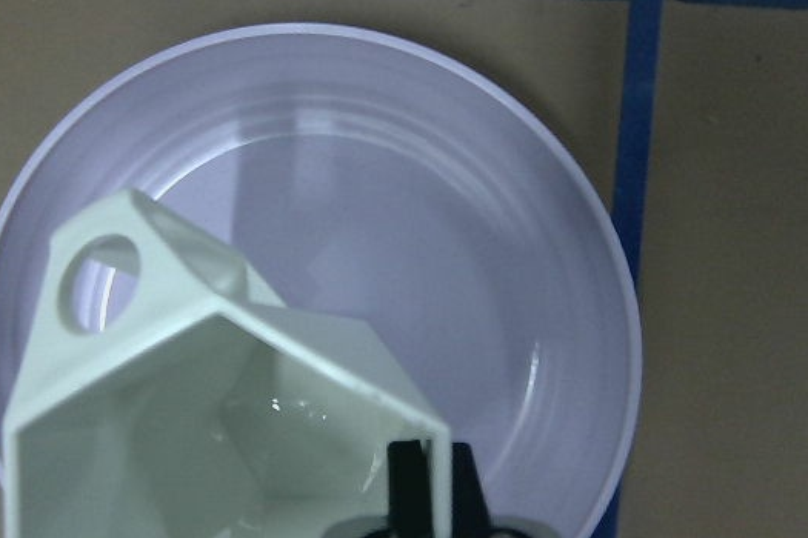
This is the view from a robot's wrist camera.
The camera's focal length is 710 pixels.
Teleop question: on the wrist feed, do I drive up or down to aim at the plate located at column 500, row 205? Tell me briefly.
Answer:
Up.
Along the gripper's pointing direction, would the cup located at column 194, row 389 lie beyond a 0.018 metres advance? True or false?
Answer:
True.
In this wrist-cam shot, is the cup located at column 194, row 389 right of the fingers? True or false?
Answer:
False.
gripper pushed 0.03 metres where it points... still short of the plate located at column 500, row 205? True or false?
Answer:
True.
